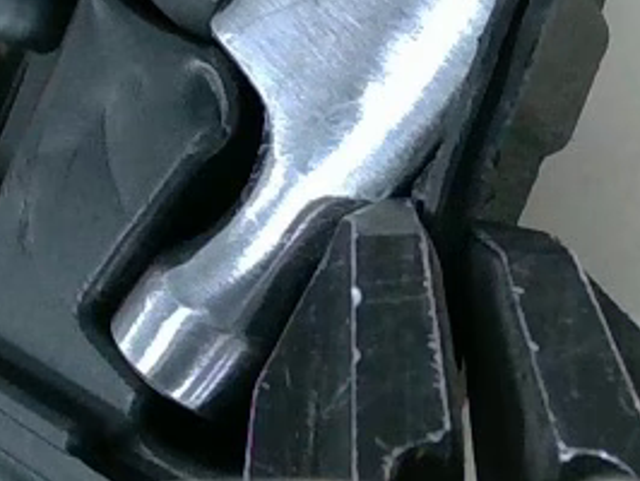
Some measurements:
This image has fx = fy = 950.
camera depth of point (160, 417) - 12.9 cm
pixel of the hammer - (338, 70)
point (215, 99) distance to camera - 12.5 cm
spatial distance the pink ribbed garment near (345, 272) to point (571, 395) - can't see any pink ribbed garment
